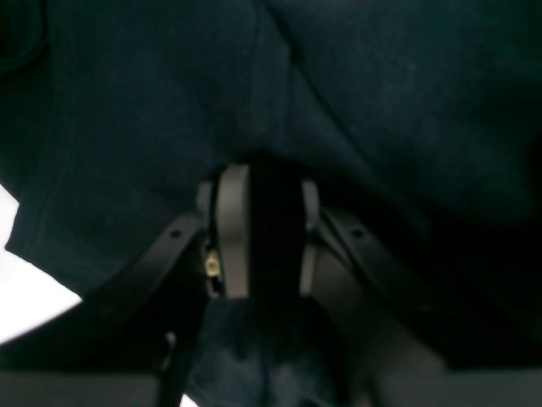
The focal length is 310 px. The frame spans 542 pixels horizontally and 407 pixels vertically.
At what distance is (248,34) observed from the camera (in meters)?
0.100

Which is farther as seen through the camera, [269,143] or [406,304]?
[269,143]

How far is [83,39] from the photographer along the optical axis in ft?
0.403

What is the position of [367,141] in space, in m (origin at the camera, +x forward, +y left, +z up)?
(0.094, -0.029, 0.019)

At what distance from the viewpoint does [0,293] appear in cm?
21.1

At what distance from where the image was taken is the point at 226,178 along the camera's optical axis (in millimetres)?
95

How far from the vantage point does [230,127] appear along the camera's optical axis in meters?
0.110

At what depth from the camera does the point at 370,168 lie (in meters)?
0.096

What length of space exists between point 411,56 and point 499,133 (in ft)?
0.104

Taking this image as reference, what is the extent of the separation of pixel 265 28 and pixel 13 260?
21.6cm

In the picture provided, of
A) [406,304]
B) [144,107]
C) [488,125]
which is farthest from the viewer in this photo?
[144,107]

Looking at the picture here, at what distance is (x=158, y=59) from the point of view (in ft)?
0.375

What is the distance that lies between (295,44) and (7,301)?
248 mm

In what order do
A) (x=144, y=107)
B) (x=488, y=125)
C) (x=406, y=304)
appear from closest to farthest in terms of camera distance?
(x=406, y=304) → (x=488, y=125) → (x=144, y=107)

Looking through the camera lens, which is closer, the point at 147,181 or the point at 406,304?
the point at 406,304

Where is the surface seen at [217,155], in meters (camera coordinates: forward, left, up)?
(0.115, 0.020, 0.018)

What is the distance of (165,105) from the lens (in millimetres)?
117

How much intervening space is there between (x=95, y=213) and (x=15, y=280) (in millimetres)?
122

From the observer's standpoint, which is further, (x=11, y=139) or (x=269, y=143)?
(x=11, y=139)

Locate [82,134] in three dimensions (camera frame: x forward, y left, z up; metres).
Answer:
(0.131, 0.081, 0.029)

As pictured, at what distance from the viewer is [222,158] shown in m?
0.114

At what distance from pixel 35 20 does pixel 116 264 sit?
0.367ft

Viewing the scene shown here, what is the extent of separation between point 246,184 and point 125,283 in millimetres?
44
